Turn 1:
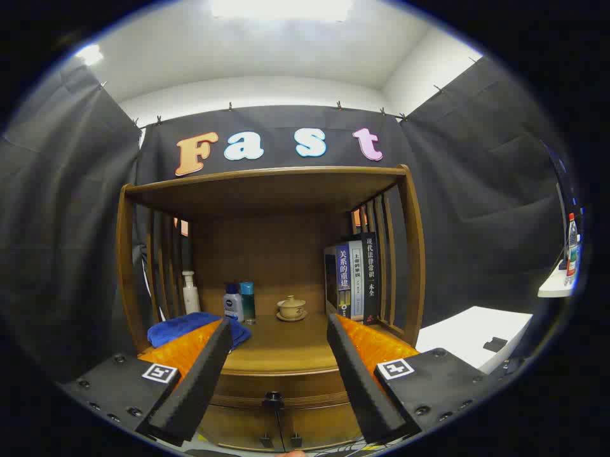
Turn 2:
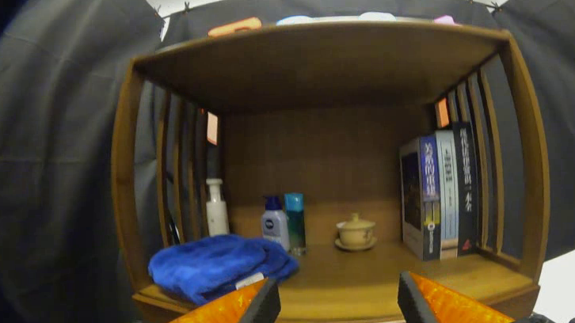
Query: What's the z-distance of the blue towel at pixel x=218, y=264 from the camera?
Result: Around 296 mm
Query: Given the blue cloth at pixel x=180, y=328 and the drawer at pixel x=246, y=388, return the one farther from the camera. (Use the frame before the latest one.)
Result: The blue cloth
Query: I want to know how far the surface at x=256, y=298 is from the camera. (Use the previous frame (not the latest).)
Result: Around 628 mm
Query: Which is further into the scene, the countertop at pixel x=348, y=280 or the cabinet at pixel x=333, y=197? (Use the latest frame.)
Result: The cabinet
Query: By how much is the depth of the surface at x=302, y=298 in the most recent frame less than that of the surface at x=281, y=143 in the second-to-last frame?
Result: 921 mm
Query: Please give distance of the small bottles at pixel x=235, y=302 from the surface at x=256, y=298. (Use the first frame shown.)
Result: Around 102 mm
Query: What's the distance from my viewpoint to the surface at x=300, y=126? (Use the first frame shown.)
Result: Around 1284 mm
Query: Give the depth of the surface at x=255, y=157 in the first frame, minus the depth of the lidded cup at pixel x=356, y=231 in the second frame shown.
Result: 687 mm
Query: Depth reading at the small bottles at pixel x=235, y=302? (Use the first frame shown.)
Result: Around 537 mm
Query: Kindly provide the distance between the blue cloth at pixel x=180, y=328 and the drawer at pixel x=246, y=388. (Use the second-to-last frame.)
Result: Around 199 mm
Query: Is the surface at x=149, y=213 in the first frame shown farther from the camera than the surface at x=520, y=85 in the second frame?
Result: Yes
